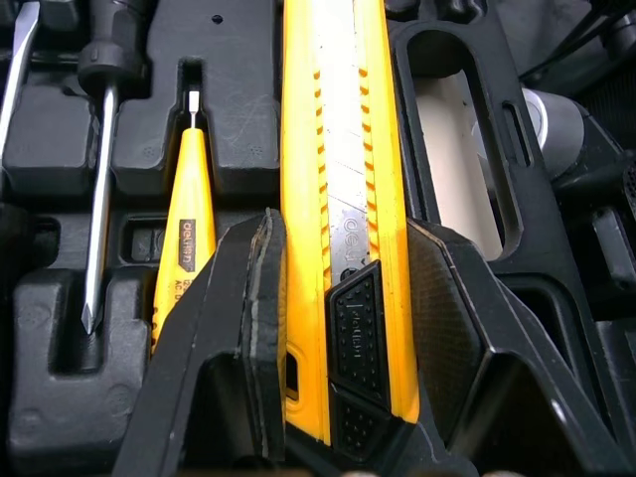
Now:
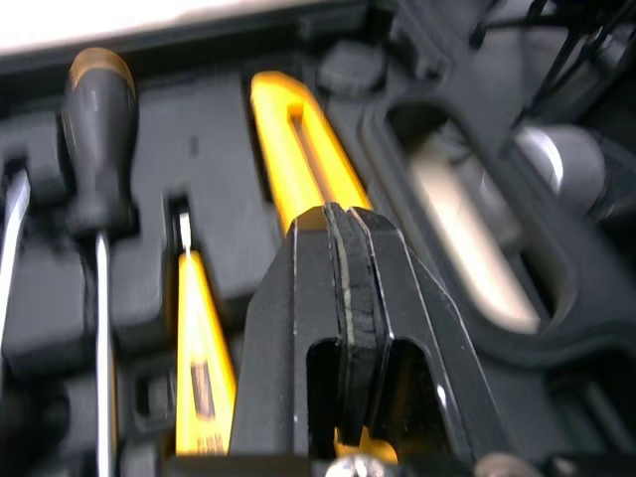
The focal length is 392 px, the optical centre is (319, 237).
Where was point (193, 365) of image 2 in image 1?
[182, 223]
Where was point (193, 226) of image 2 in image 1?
[202, 101]
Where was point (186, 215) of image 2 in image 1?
[197, 86]
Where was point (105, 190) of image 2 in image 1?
[122, 36]
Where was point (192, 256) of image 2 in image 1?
[196, 127]
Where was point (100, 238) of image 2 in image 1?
[111, 84]
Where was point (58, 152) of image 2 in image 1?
out of view
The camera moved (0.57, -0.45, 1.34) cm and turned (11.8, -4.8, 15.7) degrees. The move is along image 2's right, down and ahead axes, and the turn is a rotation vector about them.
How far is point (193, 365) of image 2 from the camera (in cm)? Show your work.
Match in image 1: (182, 223)
Lens distortion: small
Without the rotation = (182, 223) rotated by (-11.8, 4.8, -15.7) degrees = (227, 336)
Disparity in x = 227 − 193 = 34 px
Pixels from centre = 227 − 319 = -92 px
Depth = (focal length × move right − pixels from centre × move ahead) ÷ disparity = (392 × 0.57 − (-92) × 1.34) ÷ 34 = (223.44 − (-123.28)) ÷ 34 = 346.72 ÷ 34 = 10.2 cm
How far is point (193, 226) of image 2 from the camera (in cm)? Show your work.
Match in image 1: (202, 101)
Lens distortion: small
Without the rotation = (202, 101) rotated by (-11.8, 4.8, -15.7) degrees = (221, 217)
Disparity in x = 221 − 193 = 28 px
Pixels from centre = 221 − 319 = -98 px
Depth = (focal length × move right − pixels from centre × move ahead) ÷ disparity = (392 × 0.57 − (-98) × 1.34) ÷ 28 = (223.44 − (-131.32)) ÷ 28 = 354.76 ÷ 28 = 12.7 cm
